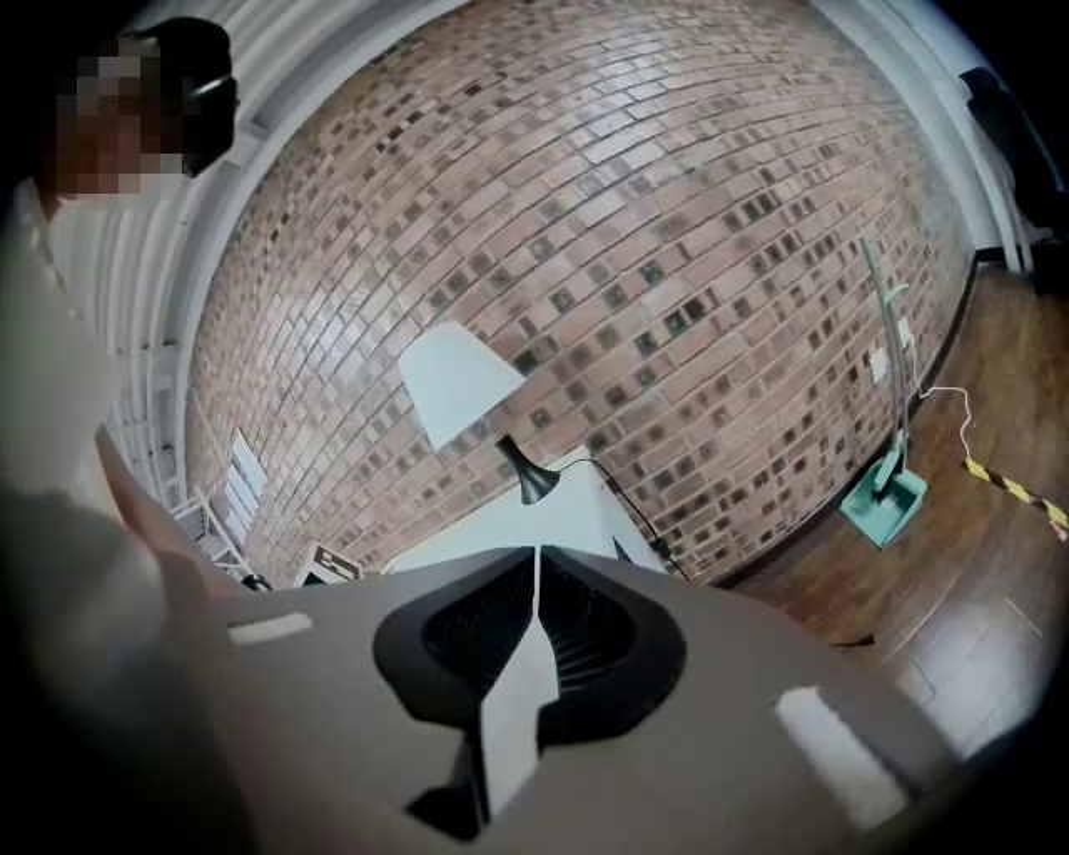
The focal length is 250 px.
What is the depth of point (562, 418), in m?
0.57
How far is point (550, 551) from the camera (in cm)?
9.8
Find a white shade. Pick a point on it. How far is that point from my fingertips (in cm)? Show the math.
Where the fingertips would meet: at (520, 543), depth ≈ 10.7 cm
White shade: at (455, 378), depth ≈ 39.0 cm
Forward = object depth − fingertip depth = 39.0 − 10.7 = 28.3 cm
Right of the fingertips ≈ -12.2 cm
Down from the fingertips ≈ -12.8 cm
Total distance = √(forward² + right² + down²) = √(28.3² + (-12.2)² + (-12.8)²) = 33.4 cm
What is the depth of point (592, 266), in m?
0.48
